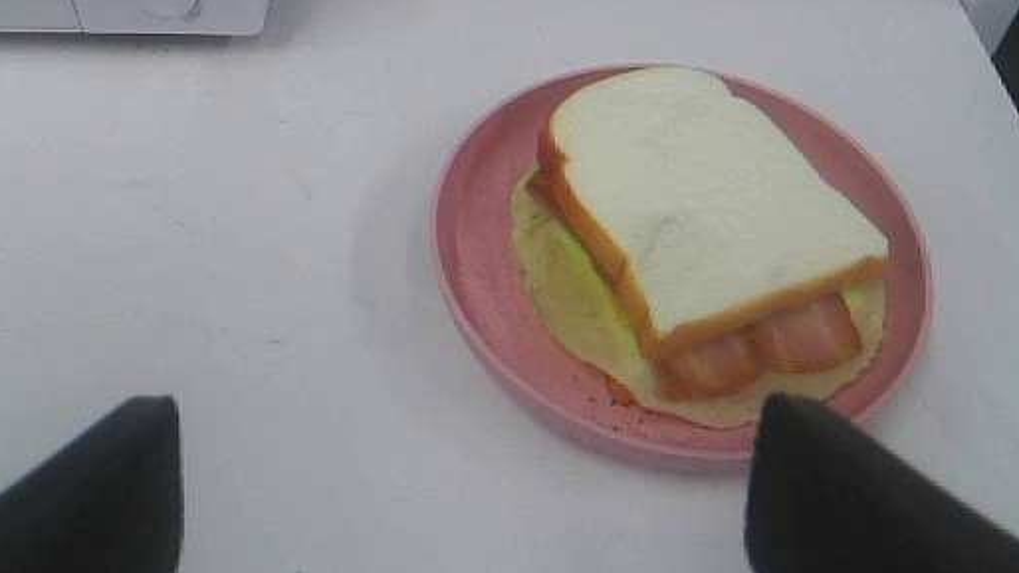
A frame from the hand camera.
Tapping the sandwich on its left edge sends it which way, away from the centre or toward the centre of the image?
away from the centre
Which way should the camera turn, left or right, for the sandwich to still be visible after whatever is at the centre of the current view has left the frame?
right
